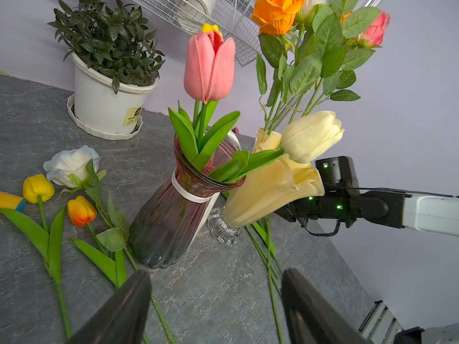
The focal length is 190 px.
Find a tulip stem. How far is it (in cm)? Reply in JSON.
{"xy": [39, 197], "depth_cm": 28.5}
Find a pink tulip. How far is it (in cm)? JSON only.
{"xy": [211, 53], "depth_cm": 12.9}
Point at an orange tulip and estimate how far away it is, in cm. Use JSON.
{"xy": [274, 13], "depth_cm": 26.9}
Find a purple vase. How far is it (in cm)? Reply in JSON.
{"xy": [169, 220], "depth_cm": 26.7}
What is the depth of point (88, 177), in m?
0.320
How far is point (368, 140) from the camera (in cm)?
65.7
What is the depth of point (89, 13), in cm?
33.5
